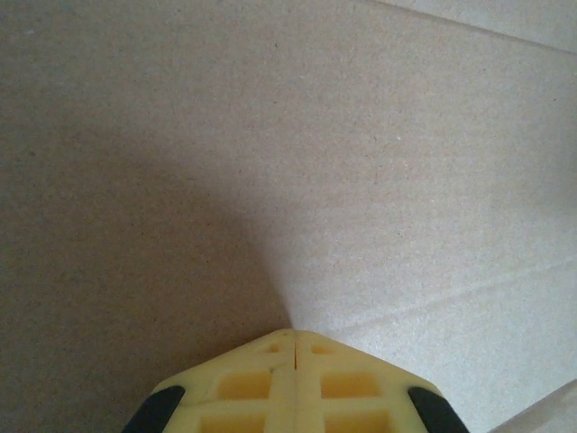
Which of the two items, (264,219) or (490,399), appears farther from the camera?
(490,399)

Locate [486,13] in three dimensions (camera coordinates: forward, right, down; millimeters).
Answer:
(115, 65, -67)

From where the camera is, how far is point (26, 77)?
0.202 feet

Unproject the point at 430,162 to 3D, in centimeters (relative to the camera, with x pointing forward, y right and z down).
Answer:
(11.3, 4.6, -1.8)

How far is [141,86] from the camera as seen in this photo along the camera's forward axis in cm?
7.0

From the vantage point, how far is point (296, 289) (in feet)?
0.31

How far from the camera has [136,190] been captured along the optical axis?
73 mm

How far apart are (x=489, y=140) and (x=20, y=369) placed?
0.15m

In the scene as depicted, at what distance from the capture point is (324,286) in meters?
0.10

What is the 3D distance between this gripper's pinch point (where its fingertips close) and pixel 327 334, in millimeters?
14

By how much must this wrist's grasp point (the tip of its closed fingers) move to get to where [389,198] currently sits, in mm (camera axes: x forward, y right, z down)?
(13, 29, -40)

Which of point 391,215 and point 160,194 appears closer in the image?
point 160,194

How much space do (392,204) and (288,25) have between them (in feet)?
0.19

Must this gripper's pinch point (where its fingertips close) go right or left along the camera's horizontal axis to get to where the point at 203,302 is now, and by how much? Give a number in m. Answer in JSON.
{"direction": "left", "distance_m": 0.021}

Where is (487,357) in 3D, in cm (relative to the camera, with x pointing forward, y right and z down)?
(14.6, 8.3, 5.7)

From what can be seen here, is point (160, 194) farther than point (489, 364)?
No

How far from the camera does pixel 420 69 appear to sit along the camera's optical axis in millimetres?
105

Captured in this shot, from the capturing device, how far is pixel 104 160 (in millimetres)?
69

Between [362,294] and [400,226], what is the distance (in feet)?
0.08

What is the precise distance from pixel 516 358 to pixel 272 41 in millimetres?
166

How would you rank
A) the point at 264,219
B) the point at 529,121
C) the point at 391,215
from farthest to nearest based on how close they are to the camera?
the point at 529,121 > the point at 391,215 > the point at 264,219

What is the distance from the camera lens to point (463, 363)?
13.8 cm

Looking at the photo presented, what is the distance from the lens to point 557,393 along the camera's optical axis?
0.18 m

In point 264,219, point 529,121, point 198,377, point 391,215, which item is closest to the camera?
point 198,377

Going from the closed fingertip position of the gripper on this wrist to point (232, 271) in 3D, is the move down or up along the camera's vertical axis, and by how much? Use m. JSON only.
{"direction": "up", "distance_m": 0.022}

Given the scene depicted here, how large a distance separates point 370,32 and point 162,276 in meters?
0.08
